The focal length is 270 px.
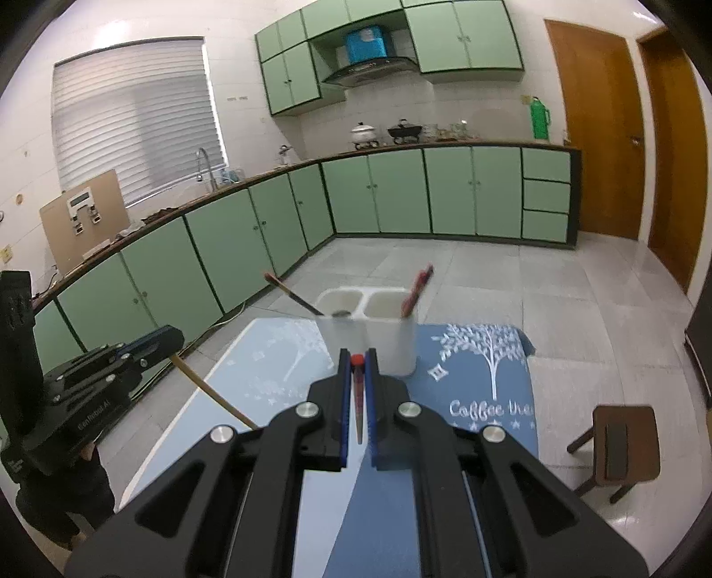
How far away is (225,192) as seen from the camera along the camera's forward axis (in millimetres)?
1467

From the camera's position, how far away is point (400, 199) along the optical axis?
2103mm

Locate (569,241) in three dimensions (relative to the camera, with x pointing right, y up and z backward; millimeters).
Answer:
(1595, 373, -1562)

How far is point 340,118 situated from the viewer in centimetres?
241.9

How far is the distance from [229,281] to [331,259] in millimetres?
857

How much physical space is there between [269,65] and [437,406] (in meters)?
3.034

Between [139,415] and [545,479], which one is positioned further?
[139,415]

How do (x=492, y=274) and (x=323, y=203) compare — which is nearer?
(x=492, y=274)

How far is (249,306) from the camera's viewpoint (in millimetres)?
1768

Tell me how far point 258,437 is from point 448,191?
210.1 centimetres

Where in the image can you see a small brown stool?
(622, 440)

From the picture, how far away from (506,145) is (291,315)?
181.6 cm

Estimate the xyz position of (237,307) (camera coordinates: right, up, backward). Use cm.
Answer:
(-80.2, -11.4, -170.7)

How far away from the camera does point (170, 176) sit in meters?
1.572

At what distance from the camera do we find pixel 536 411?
74.5 centimetres

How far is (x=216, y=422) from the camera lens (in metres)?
0.381

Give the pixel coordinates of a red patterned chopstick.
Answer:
(358, 400)

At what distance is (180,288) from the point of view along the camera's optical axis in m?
1.318

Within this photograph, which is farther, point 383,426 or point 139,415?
point 139,415
